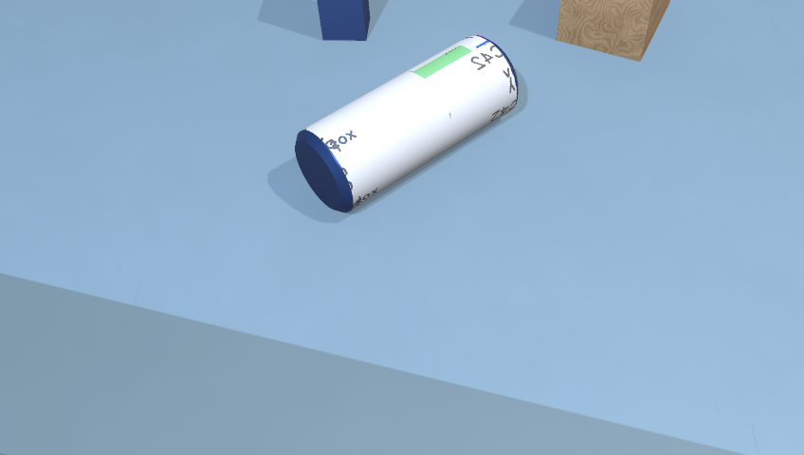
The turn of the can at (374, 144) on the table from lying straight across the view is 39°.
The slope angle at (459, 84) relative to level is 33°.
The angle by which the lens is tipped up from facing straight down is 40°.
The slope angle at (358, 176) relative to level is 67°.
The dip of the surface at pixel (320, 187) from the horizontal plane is 90°.
